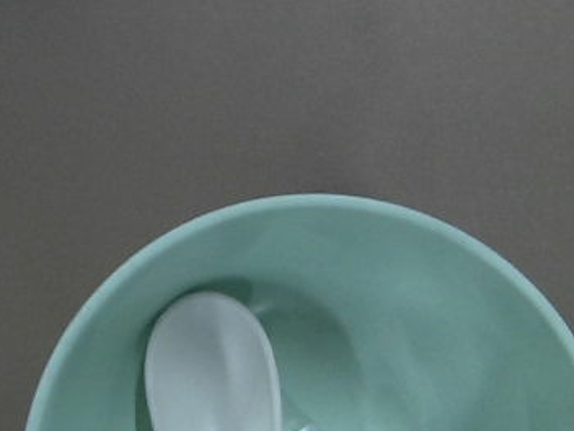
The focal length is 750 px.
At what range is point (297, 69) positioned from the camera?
0.776ft

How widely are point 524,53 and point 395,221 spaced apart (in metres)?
0.09

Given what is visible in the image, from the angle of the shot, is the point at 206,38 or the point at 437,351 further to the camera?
the point at 206,38

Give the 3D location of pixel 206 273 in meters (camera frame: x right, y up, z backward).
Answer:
(-0.020, -0.014, -0.188)

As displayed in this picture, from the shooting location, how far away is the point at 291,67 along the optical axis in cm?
23.7

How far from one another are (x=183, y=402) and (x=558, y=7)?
163 millimetres

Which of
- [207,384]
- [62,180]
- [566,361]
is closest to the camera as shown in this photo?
[566,361]

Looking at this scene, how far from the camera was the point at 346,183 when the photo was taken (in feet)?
0.77

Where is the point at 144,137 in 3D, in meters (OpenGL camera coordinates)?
(-0.044, 0.024, -0.231)

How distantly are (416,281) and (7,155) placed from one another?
0.13 meters

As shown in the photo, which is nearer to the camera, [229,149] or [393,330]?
[393,330]

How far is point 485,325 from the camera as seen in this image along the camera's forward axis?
0.19 m

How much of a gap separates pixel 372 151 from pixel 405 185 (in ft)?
0.05

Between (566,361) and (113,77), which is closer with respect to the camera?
(566,361)

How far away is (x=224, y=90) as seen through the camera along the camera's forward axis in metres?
0.23

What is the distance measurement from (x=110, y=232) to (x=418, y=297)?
0.308 ft

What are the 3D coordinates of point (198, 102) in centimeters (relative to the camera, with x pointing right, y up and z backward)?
(-2.7, 3.5, -23.3)

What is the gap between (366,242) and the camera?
0.18m

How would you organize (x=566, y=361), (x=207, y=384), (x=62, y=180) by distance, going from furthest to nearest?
(x=62, y=180)
(x=207, y=384)
(x=566, y=361)

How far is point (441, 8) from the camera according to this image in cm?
24.2

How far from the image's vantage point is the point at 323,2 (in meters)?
0.24

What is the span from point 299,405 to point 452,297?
0.189 feet

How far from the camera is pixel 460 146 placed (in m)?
0.24
